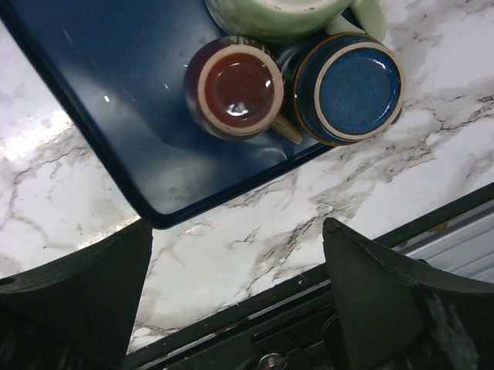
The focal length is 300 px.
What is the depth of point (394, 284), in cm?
7.5
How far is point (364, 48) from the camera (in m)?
0.153
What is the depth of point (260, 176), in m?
0.251
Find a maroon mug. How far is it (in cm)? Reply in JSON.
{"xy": [234, 88], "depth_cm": 14.4}
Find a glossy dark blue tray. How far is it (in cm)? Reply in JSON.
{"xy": [112, 58], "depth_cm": 21.1}
